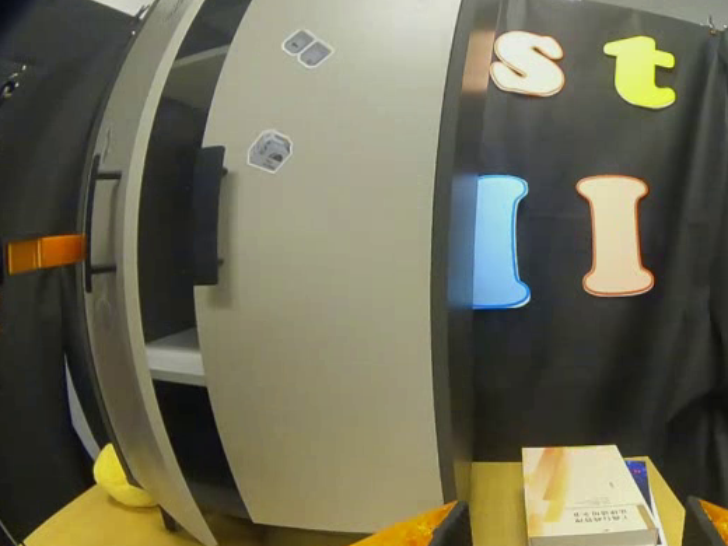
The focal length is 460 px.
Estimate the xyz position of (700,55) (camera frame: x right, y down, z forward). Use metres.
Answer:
(0.799, -0.732, 0.831)

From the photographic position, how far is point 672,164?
32.53 inches

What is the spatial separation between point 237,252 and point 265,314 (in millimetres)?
72

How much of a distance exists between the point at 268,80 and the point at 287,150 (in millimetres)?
92

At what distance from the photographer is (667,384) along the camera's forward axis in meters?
0.80

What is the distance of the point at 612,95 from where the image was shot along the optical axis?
2.844ft

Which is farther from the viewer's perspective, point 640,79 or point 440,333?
point 640,79

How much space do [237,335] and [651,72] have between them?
1.11 m

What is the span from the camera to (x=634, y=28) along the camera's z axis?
881mm

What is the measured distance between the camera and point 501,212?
79.4 cm

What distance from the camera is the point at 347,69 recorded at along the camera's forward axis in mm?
401

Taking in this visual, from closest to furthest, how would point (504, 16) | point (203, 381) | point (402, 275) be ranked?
point (402, 275)
point (203, 381)
point (504, 16)

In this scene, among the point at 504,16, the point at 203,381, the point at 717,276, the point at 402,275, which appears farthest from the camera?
the point at 504,16

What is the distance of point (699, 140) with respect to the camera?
81.2 centimetres

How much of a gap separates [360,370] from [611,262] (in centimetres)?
66.7

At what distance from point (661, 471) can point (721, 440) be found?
182mm

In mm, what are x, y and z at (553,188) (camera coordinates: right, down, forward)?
(381, -208, 856)

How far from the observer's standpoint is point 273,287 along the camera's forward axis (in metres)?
0.43

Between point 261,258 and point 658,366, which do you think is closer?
point 261,258

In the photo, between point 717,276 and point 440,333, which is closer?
point 440,333

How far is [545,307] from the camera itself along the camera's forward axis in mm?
841

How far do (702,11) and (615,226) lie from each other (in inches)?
36.25

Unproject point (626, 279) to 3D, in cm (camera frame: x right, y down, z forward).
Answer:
(54.8, 0.8, 82.1)
